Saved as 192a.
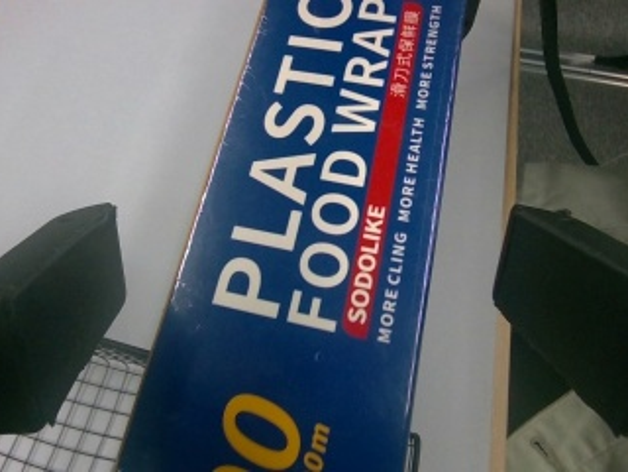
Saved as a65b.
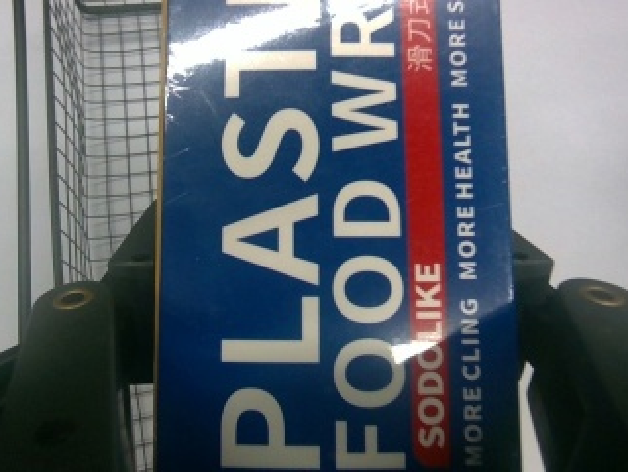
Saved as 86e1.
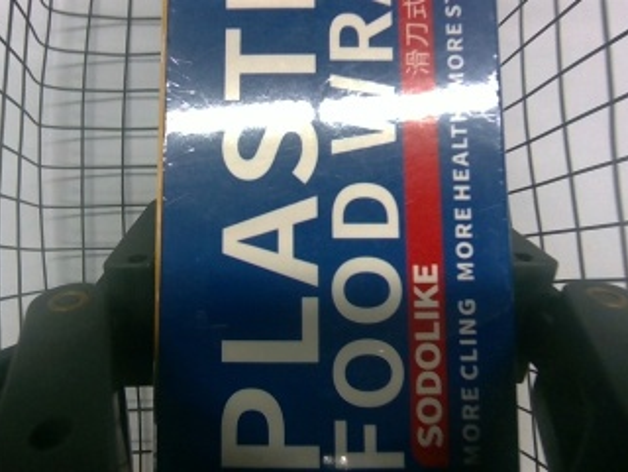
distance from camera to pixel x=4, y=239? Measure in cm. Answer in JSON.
{"estimate_cm": 13.2}

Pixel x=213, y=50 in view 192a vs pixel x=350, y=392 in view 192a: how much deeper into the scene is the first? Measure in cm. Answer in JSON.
{"estimate_cm": 30.5}

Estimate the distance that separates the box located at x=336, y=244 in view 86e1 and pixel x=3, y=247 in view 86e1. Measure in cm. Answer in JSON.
{"estimate_cm": 12.4}

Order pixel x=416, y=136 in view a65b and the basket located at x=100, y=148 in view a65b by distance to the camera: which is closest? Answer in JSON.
{"estimate": "pixel x=416, y=136 in view a65b"}

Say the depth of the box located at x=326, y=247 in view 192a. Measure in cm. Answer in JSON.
{"estimate_cm": 8.9}

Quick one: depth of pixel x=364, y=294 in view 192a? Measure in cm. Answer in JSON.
{"estimate_cm": 8.6}

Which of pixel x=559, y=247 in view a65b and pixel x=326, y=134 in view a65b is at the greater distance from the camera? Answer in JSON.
{"estimate": "pixel x=559, y=247 in view a65b"}

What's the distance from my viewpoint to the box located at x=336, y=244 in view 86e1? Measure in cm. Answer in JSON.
{"estimate_cm": 6.6}

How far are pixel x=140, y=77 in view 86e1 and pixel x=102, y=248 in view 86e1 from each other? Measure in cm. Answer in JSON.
{"estimate_cm": 5.9}

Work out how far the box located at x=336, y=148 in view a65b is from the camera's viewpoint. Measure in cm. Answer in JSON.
{"estimate_cm": 7.5}

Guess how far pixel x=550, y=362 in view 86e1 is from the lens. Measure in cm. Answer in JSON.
{"estimate_cm": 7.6}

